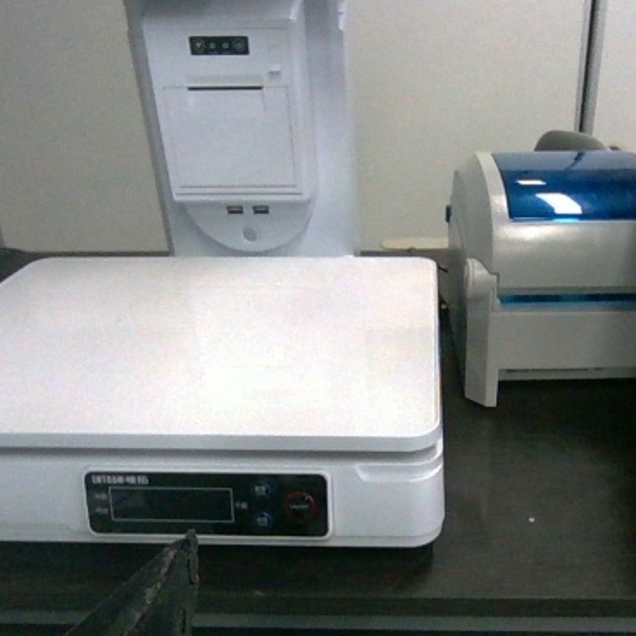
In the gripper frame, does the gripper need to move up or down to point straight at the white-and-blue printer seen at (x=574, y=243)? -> Move down.
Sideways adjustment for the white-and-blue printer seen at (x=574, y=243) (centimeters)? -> Just about 10 cm right.
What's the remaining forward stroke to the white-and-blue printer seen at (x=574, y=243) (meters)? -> 0.41 m ahead.
